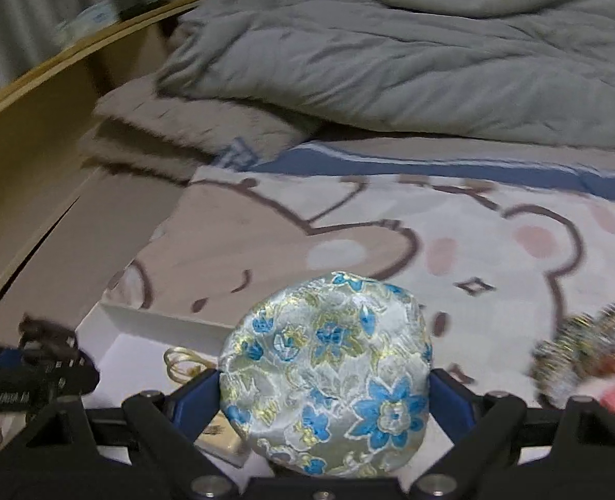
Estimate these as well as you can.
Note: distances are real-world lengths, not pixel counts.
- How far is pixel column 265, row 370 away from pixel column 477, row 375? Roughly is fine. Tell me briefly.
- Just about 22 cm.
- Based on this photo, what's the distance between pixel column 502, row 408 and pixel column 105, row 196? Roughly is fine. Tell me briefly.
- approx 79 cm
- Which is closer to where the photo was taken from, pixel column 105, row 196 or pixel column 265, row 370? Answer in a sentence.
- That's pixel column 265, row 370.
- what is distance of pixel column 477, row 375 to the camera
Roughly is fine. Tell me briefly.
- Looks like 27 cm.
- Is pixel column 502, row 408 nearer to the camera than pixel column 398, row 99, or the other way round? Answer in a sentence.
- That would be pixel column 502, row 408.
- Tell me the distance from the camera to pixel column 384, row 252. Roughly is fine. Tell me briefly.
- 40 cm.
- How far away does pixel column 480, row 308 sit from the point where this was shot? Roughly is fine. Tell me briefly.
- Around 32 cm.
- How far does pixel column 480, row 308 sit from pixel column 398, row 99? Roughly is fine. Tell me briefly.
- 40 cm or so.
